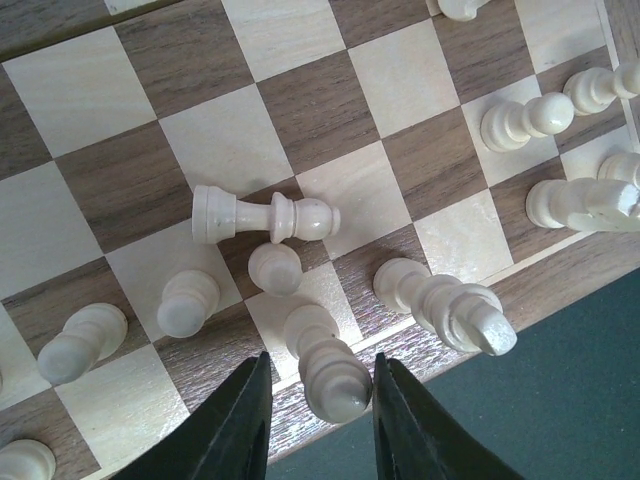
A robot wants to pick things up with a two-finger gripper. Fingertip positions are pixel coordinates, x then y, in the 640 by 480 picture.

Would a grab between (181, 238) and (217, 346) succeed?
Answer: Yes

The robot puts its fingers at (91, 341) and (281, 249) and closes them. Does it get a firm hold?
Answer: No

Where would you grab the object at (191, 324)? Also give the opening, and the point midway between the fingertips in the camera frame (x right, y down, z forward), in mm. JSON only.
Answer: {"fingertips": [[165, 353], [219, 239]], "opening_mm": 37, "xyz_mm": [-38, 16, 114]}

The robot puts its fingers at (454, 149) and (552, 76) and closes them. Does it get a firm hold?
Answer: Yes

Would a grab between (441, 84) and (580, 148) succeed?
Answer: No

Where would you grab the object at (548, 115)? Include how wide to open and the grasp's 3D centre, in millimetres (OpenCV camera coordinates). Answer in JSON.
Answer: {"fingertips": [[461, 197], [555, 53]], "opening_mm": 58, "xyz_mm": [61, -38, 128]}

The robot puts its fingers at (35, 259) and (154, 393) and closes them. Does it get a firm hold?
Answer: Yes

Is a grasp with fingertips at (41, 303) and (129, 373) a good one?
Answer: Yes

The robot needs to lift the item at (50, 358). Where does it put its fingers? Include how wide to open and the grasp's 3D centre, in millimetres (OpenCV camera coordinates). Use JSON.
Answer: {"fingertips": [[42, 286], [142, 375]], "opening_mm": 37, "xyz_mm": [-64, 25, 110]}

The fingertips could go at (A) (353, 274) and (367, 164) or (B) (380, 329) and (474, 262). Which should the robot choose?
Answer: B

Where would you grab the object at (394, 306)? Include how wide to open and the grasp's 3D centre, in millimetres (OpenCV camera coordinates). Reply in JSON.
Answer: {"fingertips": [[395, 356], [461, 233]], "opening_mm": 39, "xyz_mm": [30, 15, 109]}

